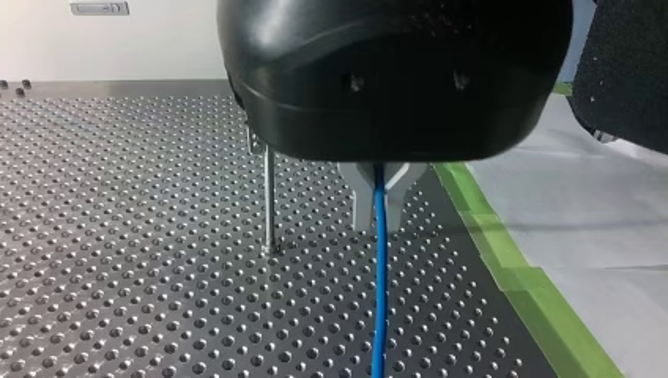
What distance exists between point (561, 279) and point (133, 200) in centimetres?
41.9

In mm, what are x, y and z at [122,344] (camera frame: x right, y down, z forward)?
(-157, 101, 347)

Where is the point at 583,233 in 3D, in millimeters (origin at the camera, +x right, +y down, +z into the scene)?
(257, 31, 505)

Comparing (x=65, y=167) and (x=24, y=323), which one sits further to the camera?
(x=65, y=167)

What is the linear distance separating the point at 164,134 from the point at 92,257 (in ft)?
0.73

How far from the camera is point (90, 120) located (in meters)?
0.61

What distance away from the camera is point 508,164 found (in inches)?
24.10

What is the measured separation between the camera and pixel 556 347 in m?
0.37

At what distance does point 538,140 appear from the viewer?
2.261 feet

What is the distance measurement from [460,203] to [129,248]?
335mm

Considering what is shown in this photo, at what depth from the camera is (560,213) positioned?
1.755 ft

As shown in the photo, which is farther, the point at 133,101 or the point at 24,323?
the point at 133,101

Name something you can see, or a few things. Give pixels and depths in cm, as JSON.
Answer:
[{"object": "thin post", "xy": [270, 196], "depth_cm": 40.3}]

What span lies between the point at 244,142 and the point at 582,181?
0.43m

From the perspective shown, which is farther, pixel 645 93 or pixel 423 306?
pixel 645 93

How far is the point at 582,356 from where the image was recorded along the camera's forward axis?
1.206 ft

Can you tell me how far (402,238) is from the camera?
0.47 meters

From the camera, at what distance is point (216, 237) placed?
44.7 centimetres
